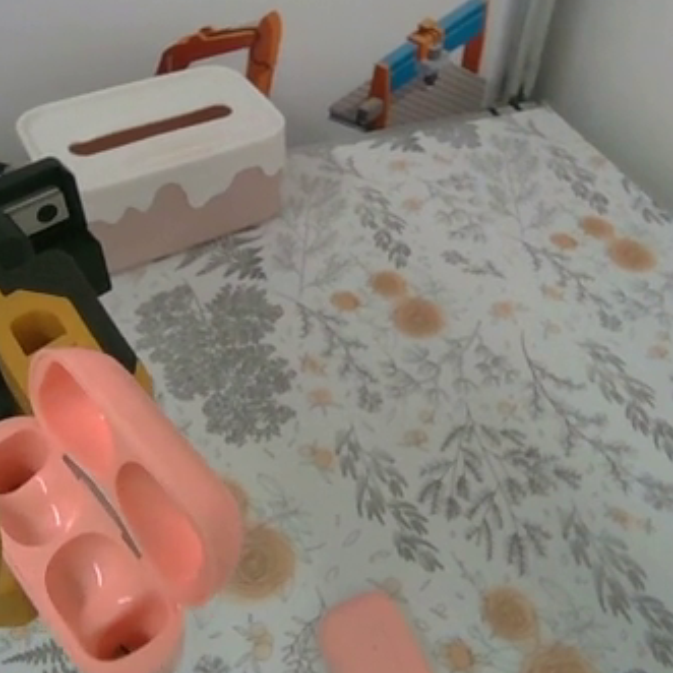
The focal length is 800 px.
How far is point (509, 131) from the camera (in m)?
0.812
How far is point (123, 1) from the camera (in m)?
0.685
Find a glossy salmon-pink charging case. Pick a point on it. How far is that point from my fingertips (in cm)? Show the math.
Where the fingertips would meet: at (346, 513), depth ≈ 9.4 cm
Glossy salmon-pink charging case: at (110, 600), depth ≈ 14.8 cm
Ahead = object depth - fingertip depth = 14.8 - 9.4 = 5.4 cm
Right of the fingertips ≈ -4.4 cm
Down from the fingertips ≈ 3.6 cm
Total distance = √(ahead² + right² + down²) = √(5.4² + (-4.4)² + 3.6²) = 7.8 cm
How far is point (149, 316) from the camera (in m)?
0.586
